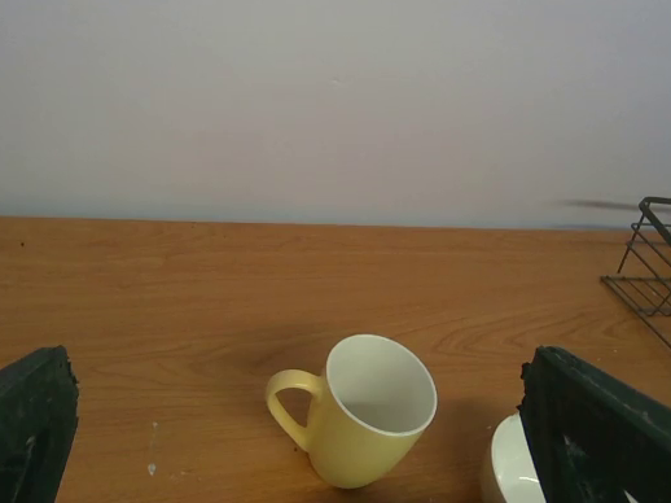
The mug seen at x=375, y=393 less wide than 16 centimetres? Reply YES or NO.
YES.
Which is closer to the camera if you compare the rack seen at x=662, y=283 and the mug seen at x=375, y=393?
The mug.
